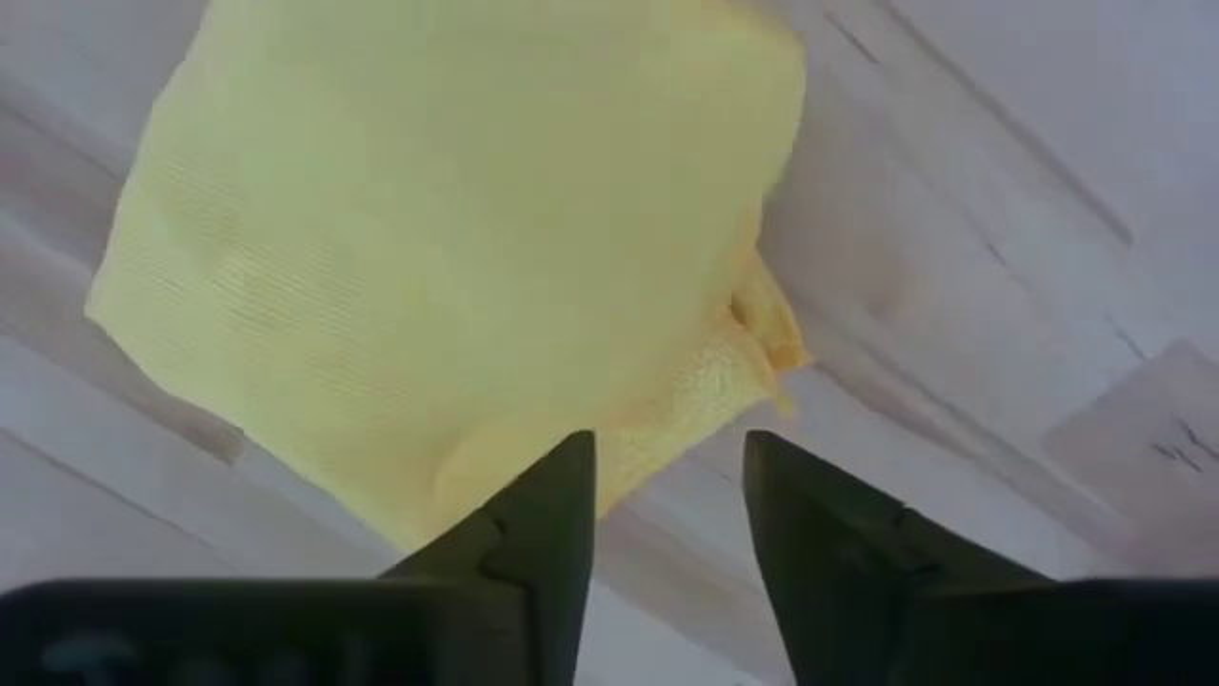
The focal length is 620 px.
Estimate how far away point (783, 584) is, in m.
0.087
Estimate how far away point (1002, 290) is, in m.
0.155
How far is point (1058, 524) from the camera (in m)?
0.184
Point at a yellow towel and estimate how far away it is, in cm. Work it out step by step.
Location: (433, 273)
Endpoints: (99, 273), (766, 273)
Size in the image = 766 - 99 = 667 px
Actual size ≈ 17.1 cm
Depth = focal length × actual size / size in the image = 620 × 17.1 / 667 = 15.9 cm
